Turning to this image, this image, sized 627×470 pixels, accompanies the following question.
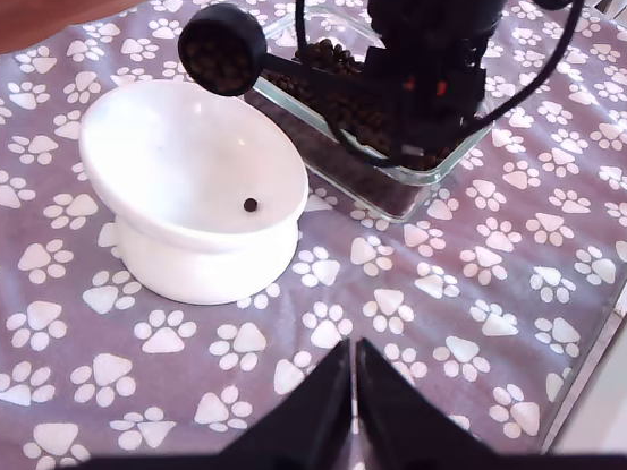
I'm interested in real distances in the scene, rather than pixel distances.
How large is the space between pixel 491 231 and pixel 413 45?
0.20 metres

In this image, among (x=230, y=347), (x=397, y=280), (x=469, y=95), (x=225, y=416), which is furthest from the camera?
(x=397, y=280)

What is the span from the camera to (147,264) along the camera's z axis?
1.018 feet

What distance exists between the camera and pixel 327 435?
0.290ft

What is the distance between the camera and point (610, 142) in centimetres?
46.2

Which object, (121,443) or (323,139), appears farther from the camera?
(323,139)

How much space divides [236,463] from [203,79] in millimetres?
268

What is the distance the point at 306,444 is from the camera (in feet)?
0.27

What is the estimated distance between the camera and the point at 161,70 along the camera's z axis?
1.510 feet

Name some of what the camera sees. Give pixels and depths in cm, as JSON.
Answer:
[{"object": "bowl", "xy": [181, 159], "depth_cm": 33.8}]

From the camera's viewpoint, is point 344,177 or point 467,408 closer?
point 467,408

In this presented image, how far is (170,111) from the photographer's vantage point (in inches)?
13.01

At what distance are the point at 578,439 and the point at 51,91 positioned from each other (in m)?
0.46

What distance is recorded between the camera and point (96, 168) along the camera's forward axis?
268 millimetres

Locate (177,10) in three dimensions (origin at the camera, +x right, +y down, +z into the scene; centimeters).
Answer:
(-13.3, -22.0, 51.6)

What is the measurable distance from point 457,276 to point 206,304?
17.1 centimetres

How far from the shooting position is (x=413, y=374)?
1.017 ft

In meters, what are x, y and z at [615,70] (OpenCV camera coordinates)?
(0.320, -0.174, 0.537)
